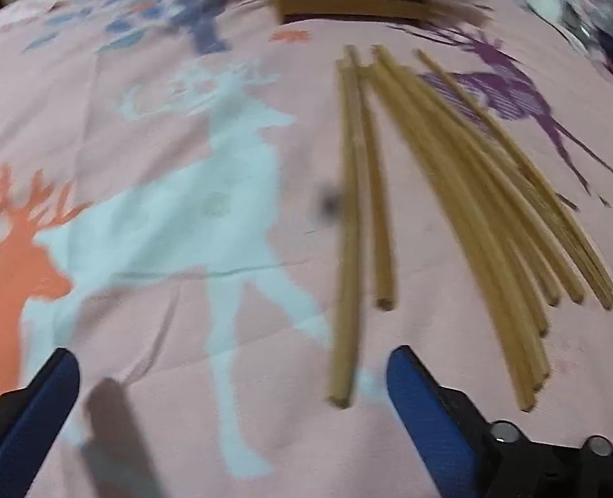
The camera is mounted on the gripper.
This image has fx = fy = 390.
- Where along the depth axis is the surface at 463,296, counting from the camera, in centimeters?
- The depth is 14.7 cm.
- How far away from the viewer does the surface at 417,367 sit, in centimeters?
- Looks like 10.3 cm.
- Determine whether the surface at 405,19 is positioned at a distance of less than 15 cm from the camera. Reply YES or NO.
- NO.
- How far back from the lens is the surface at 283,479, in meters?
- Roughly 0.103 m from the viewpoint.
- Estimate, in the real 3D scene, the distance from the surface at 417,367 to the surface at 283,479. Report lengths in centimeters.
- About 5.1 cm apart.
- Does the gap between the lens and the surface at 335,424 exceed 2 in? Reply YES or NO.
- YES.
